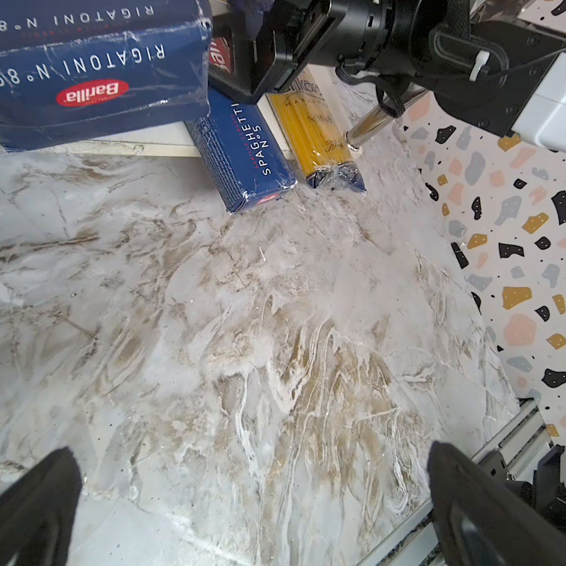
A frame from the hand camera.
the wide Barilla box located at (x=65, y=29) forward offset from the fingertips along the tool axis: 14.1 centimeters.
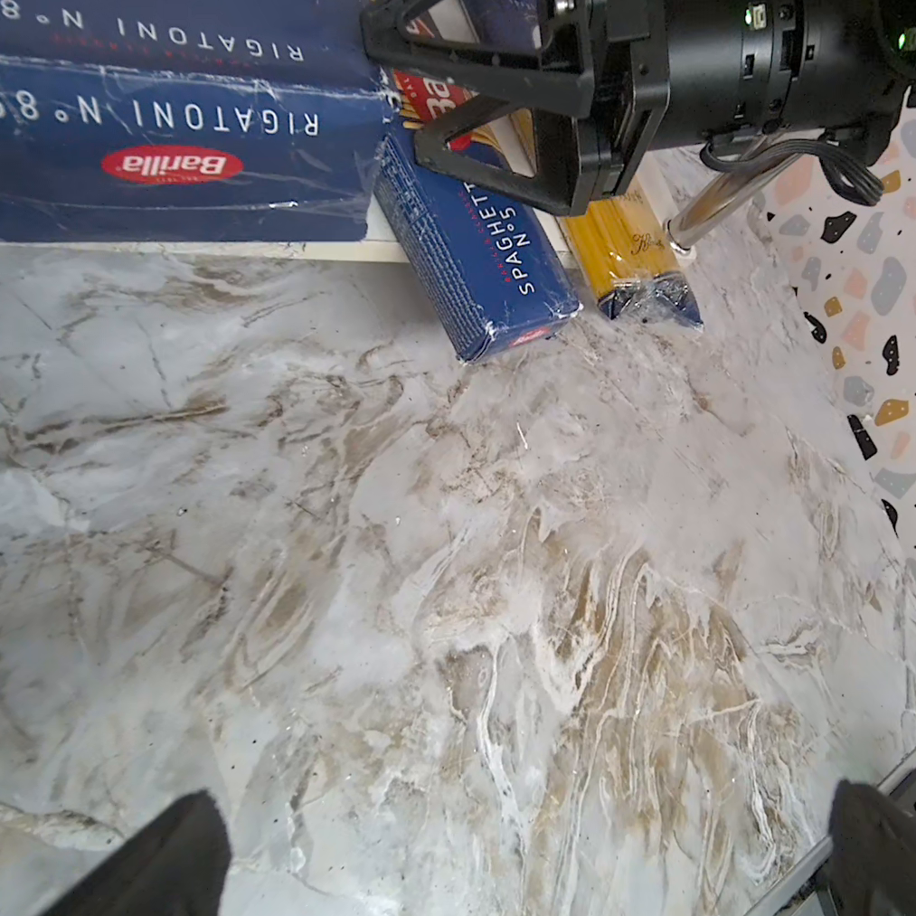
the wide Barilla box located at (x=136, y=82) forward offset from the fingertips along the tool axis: 13.4 centimeters.
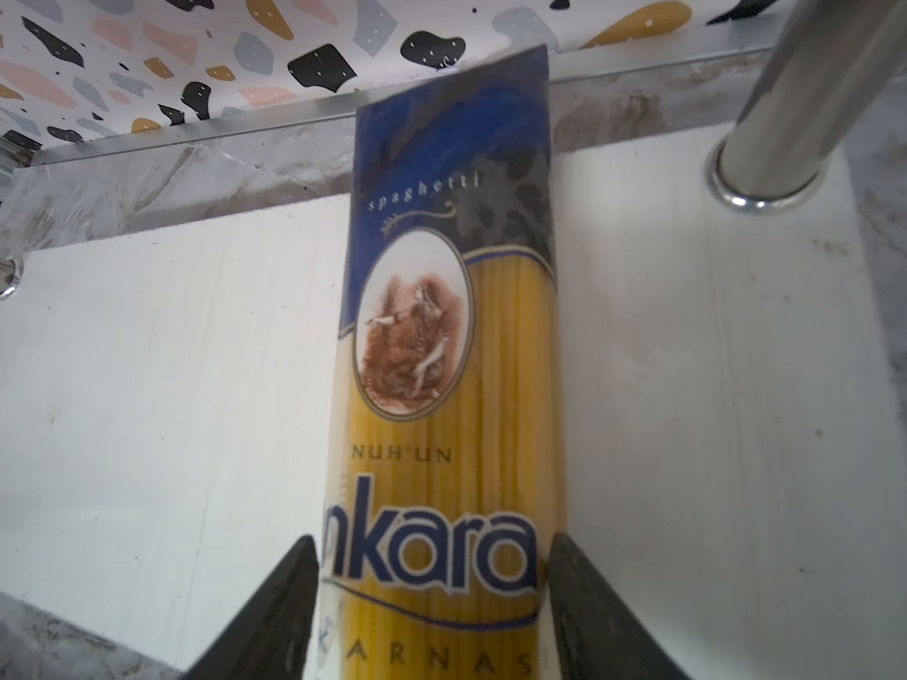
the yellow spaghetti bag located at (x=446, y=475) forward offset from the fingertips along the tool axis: 0.6 centimeters.
